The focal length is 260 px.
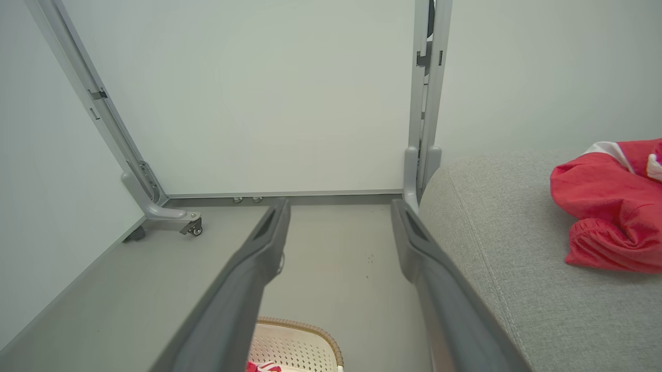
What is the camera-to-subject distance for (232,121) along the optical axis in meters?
0.815

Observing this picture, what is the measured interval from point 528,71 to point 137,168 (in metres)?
1.272

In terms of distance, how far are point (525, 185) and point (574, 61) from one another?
0.496m

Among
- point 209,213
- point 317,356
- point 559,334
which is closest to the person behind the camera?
point 559,334

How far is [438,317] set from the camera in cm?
6.3

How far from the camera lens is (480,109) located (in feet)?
2.291

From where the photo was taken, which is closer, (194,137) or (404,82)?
(404,82)

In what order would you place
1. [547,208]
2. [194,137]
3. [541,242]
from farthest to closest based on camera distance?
[194,137]
[547,208]
[541,242]

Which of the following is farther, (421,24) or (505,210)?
(421,24)

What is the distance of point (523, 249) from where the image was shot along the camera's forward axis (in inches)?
11.61

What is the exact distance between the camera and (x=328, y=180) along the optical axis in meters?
0.893

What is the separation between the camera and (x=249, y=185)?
3.116ft

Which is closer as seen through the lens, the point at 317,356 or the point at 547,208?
the point at 547,208

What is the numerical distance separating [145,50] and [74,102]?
0.795 ft

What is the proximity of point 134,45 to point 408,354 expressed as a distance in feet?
3.519

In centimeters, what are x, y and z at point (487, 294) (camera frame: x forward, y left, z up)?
(28.3, -17.8, -12.4)

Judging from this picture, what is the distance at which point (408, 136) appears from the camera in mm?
770

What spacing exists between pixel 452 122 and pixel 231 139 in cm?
69.3

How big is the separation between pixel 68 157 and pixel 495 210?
1.016 meters

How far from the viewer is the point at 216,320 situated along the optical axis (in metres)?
0.061

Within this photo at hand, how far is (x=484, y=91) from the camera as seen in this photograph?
2.200ft

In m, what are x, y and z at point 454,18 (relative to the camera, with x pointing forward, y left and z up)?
(0.593, -0.296, 0.398)

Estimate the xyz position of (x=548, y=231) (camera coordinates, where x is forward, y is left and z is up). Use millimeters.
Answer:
(300, -264, -56)
